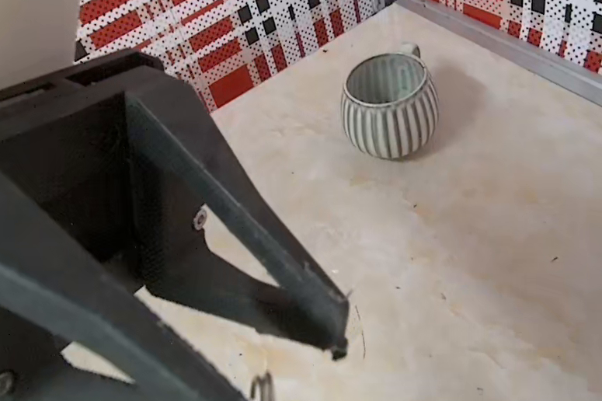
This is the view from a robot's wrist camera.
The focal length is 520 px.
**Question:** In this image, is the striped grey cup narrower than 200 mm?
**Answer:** yes

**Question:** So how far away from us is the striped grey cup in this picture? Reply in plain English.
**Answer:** The distance between the lens and the striped grey cup is 515 mm.

